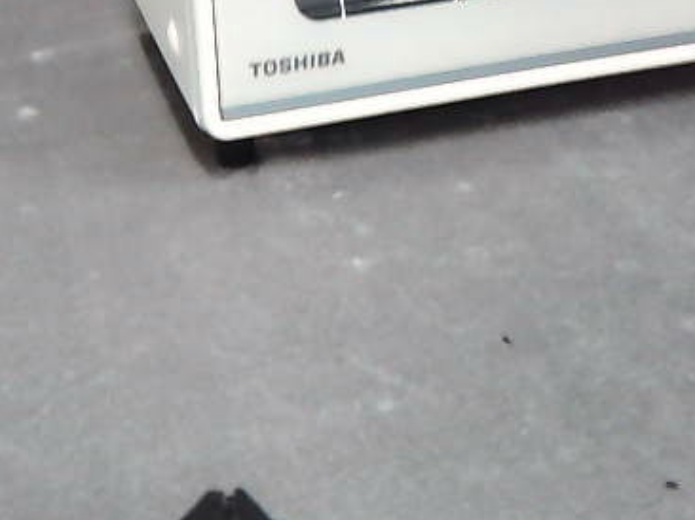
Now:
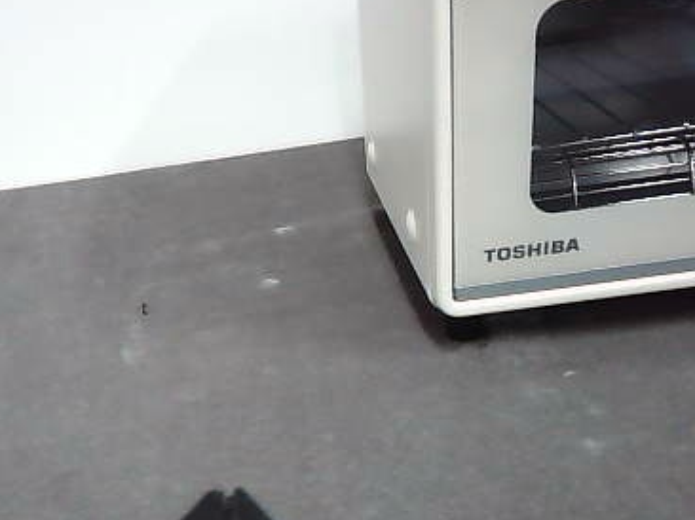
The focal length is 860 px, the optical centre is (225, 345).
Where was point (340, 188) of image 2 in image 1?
[103, 10]
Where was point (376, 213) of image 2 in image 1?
[143, 36]
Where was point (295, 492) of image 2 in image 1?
[58, 334]
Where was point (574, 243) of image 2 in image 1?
[340, 56]
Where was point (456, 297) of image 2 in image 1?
[224, 116]
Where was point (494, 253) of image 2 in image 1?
[260, 67]
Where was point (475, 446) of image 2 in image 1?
[246, 273]
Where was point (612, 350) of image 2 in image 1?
[379, 169]
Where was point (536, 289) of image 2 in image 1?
[304, 106]
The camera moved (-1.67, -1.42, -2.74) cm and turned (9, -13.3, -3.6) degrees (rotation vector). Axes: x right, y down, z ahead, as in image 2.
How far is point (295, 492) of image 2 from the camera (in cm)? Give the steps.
In image 1: (58, 334)
Lens distortion: small
With the camera's turn undone = (58, 334) rotated by (-9, 13.3, 3.6) degrees = (256, 465)
Disparity in x = 256 - 295 = -39 px
Pixels from centre = 256 - 225 = 31 px
Depth = (focal length × move right - pixels from centre × move ahead) / disparity = (860 × (-1.67) - 31 × (-2.74)) / (-39) = (-1436.2 - (-84.94)) / (-39) = -1351.26 / (-39) = 34.6 cm
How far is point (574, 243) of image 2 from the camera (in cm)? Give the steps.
In image 1: (340, 56)
Lens distortion: small
With the camera's turn undone = (340, 56) rotated by (-9, 13.3, 3.6) degrees = (559, 202)
Disparity in y = 202 - 243 = -41 px
Pixels from centre = 202 - 345 = -143 px
Depth = (focal length × move down - pixels from centre × move ahead) / disparity = (860 × (-1.42) - (-143) × (-2.74)) / (-41) = (-1221.2 - 391.82) / (-41) = -1613.02 / (-41) = 39.3 cm
